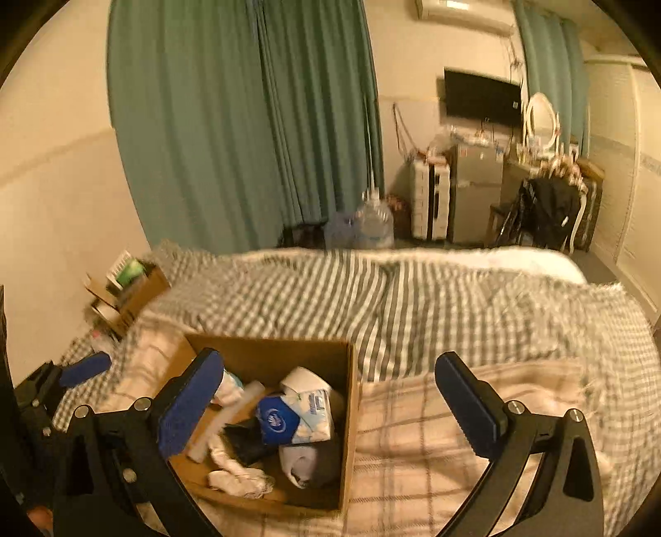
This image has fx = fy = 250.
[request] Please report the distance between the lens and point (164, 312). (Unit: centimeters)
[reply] Somewhere near 38.3 cm.
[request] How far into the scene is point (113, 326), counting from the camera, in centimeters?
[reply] It's about 42.0 cm away.
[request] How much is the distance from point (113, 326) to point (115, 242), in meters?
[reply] 0.375 m or so.
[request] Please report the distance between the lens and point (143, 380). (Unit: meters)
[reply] It's about 0.290 m away.
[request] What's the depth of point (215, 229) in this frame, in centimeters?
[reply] About 129.0 cm.
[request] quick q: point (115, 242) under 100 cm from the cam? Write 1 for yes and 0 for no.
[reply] 1
